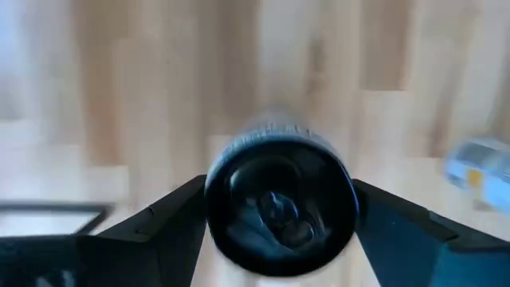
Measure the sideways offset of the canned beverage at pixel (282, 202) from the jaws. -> Left 0.3 centimeters.
